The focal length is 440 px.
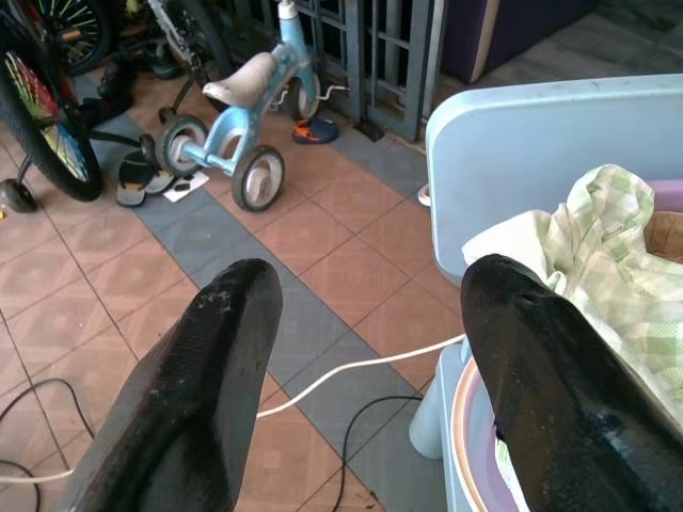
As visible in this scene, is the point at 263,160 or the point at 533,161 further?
the point at 263,160

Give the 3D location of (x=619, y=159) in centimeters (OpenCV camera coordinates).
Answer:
(22.0, -7.5, 34.4)

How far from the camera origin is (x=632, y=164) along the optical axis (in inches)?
13.62

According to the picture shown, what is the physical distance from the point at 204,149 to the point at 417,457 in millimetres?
932

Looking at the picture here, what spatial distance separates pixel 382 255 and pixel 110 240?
72.7 cm

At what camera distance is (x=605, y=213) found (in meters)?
0.314

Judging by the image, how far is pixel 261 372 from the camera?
89mm

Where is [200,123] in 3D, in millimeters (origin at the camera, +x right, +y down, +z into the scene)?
(-411, -370, 1226)

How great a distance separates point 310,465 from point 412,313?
0.380 meters

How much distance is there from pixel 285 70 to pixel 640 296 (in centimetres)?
113.3

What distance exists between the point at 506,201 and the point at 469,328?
0.980 feet

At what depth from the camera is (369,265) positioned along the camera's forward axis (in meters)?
1.052

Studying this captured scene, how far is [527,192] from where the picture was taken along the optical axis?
0.368 metres

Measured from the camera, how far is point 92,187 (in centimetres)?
119.4

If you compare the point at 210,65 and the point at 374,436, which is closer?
the point at 374,436

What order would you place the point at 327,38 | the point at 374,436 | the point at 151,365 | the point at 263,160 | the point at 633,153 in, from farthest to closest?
the point at 327,38, the point at 263,160, the point at 374,436, the point at 633,153, the point at 151,365

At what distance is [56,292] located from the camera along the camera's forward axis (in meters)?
1.069

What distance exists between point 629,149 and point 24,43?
1404 mm

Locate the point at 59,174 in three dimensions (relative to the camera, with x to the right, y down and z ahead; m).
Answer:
(-0.698, -0.193, 1.052)

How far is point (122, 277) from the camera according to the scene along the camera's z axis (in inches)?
42.64

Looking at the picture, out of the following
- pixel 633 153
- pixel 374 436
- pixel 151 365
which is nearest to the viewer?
pixel 151 365

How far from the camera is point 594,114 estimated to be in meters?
0.325
